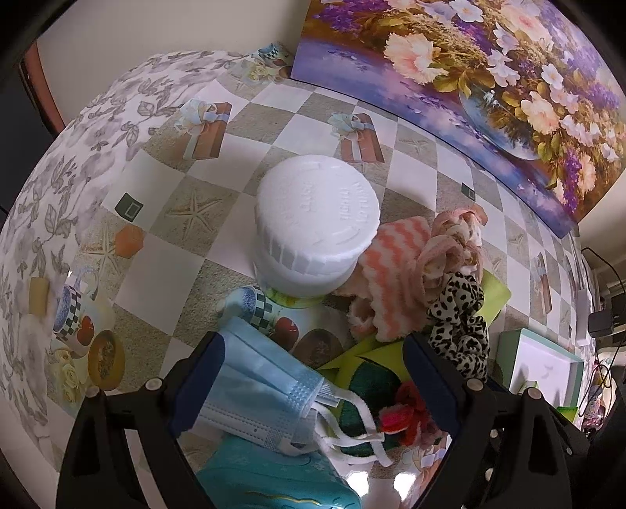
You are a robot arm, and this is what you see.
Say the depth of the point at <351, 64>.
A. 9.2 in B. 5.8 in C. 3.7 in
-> A. 9.2 in
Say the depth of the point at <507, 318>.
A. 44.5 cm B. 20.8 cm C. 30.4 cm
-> B. 20.8 cm
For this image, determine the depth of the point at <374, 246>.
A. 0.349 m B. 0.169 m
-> B. 0.169 m
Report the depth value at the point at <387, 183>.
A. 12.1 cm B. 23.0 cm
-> B. 23.0 cm
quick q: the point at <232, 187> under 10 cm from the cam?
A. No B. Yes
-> A. No
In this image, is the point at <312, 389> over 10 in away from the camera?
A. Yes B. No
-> B. No
